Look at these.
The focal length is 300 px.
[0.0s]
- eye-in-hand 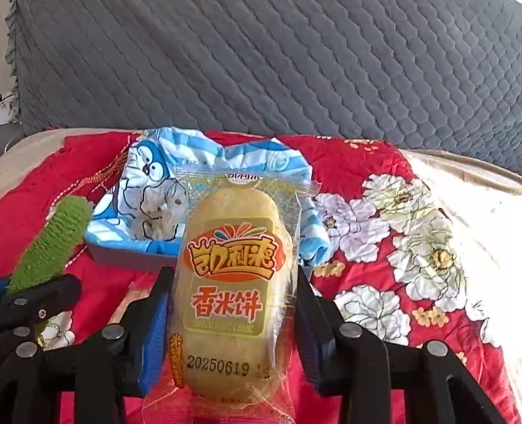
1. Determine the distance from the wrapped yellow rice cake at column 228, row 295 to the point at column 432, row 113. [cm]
84.1 cm
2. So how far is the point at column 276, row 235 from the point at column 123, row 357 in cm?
6.1 cm
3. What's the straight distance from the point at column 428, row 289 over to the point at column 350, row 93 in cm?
53.1 cm
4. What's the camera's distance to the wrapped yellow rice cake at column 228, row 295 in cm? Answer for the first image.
9.1 cm
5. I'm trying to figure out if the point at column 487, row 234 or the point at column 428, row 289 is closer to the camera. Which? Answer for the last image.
the point at column 428, row 289
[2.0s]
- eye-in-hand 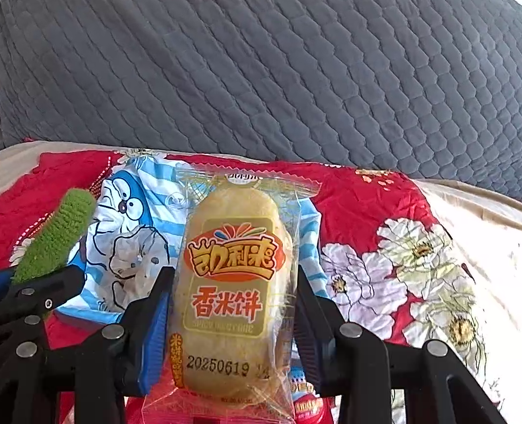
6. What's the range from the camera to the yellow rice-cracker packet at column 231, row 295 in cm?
9.2 cm
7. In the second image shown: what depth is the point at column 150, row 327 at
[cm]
7.8 cm
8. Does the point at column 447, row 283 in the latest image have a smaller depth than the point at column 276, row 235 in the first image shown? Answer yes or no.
no
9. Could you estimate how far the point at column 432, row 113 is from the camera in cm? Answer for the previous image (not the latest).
70.7 cm
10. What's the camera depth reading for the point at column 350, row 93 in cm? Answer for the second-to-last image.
69.1 cm
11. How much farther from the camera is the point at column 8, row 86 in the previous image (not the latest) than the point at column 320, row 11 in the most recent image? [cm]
35.5 cm
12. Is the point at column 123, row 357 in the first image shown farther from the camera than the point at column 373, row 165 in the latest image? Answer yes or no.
no
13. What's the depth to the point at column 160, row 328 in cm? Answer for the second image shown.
8.4 cm
